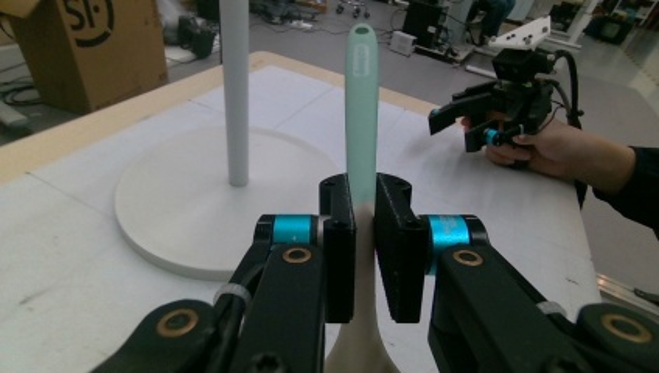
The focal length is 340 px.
How far into the scene is the spot at column 159, row 16, counting from the camera? Roughly is fine.
6 feet

For the spot at column 191, row 264 and the spot at column 52, row 137, whose distance to the camera is larger?
the spot at column 52, row 137

Need the camera-distance difference: the spot at column 33, row 33 minus the spot at column 523, row 213. Roughly is fine.
3 feet

What's the front-to-back distance from the spot at column 163, row 78 to the spot at column 617, row 106, relative to the camera? Roughly is fine.
3 feet

